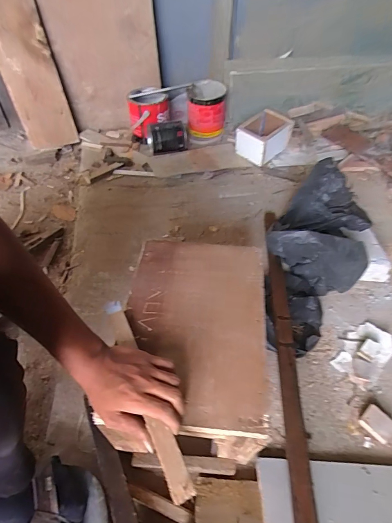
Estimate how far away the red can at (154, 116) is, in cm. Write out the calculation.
Edges: (143, 88), (143, 139)
Real span ≈ 19.5 cm
Span in pixels = 139 - 88 = 51 px
Focal length ≈ 320 px
Depth = focal length × real span / span in pixels = 320 × 19.5 / 51 = 122.4 cm
